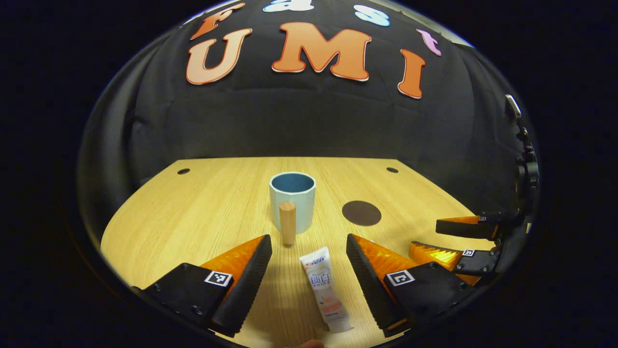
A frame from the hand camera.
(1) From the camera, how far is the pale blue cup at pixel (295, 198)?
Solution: Approximately 8.6 in.
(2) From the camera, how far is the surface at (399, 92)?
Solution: Approximately 19.6 in.
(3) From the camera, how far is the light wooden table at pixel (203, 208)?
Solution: Approximately 10.9 in.
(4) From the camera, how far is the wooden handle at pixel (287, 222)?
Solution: Approximately 7.8 in.
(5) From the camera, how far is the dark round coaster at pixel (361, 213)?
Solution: Approximately 12.1 in.
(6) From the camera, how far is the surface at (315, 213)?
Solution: Approximately 11.9 in.
